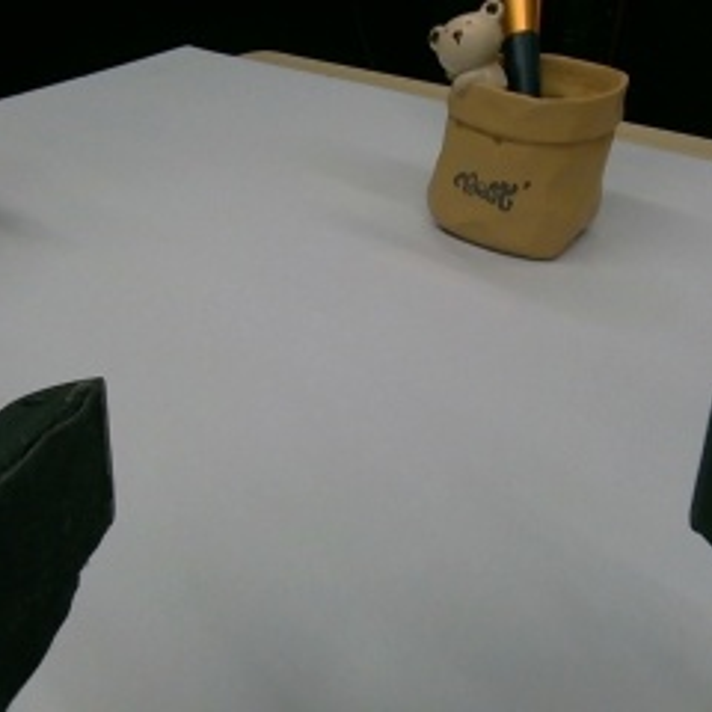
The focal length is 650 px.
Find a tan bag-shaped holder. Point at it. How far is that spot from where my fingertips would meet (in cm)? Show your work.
Where the fingertips would meet: pixel (388, 393), depth ≈ 11.2 cm
Tan bag-shaped holder: pixel (520, 167), depth ≈ 28.5 cm
Ahead = object depth − fingertip depth = 28.5 − 11.2 = 17.3 cm
Right of the fingertips ≈ 7.2 cm
Down from the fingertips ≈ -9.0 cm
Straight-line distance = √(ahead² + right² + down²) = √(17.3² + 7.2² + (-9.0)²) = 20.8 cm
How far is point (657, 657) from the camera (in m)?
0.159
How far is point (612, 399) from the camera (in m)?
0.232
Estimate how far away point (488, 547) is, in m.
0.186
